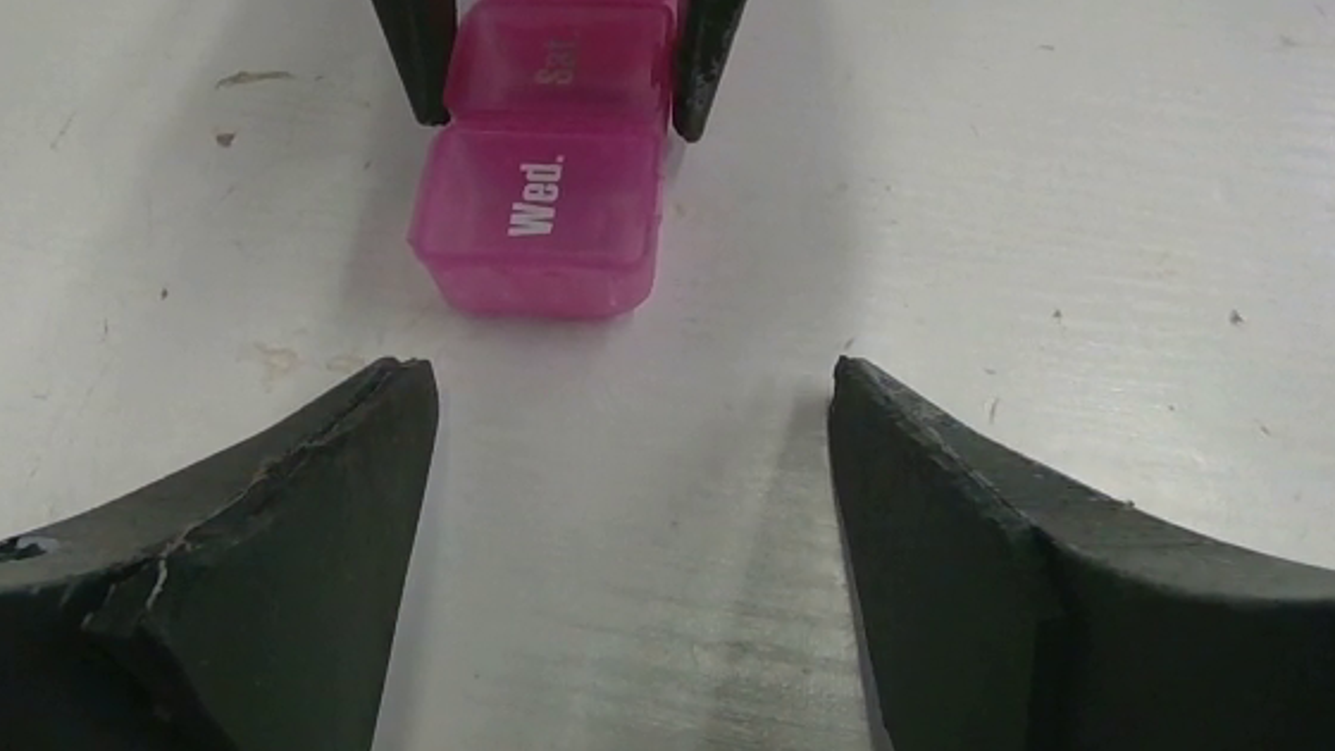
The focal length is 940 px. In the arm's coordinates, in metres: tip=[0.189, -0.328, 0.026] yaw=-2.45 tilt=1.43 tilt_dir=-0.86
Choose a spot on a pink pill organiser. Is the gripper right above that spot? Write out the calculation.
Pink pill organiser: at (537, 218)
Spot straight below the gripper: (630, 402)
Error right in the image ≈ -0.013 m
Error up in the image ≈ 0.021 m
Image right, in the arm's axes = (cos(yaw), sin(yaw)) = (cos(-2.45), sin(-2.45)) = (-0.770, -0.638)
Image up, in the arm's axes = (-sin(yaw), cos(yaw)) = (0.638, -0.770)
Move = error right * image right + error up * image up = -0.013 * (-0.770, -0.638) + 0.021 * (0.638, -0.770) = (0.023, -0.008) m
New position = tip + move = (0.189, -0.328) + (0.023, -0.008) = (0.212, -0.336) m
Length of the move = sqrt(0.023^2 + (-0.008)^2) = 0.024 m
Lined up (within 0.02 m)? 0.024 >= 0.02, so no
